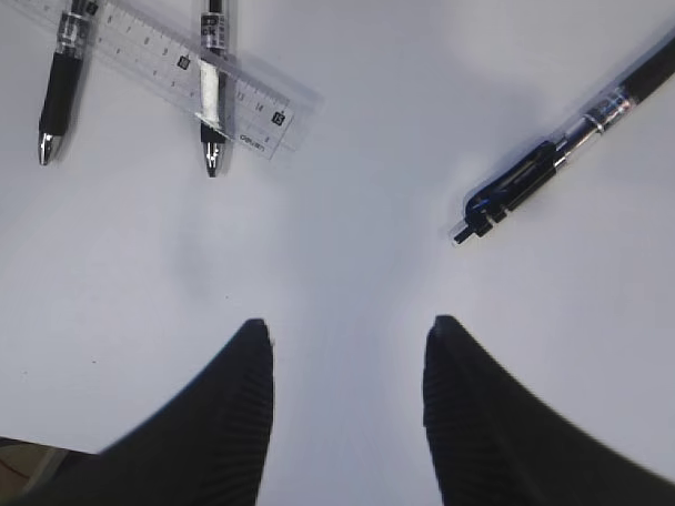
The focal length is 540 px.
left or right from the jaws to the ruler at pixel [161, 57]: left
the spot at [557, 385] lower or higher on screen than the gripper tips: lower
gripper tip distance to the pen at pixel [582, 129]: 0.16 meters
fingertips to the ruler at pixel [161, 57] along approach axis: 0.16 meters
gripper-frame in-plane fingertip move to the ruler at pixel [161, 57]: left 0.08 meters and up 0.04 meters
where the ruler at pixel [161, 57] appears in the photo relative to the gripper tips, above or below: above
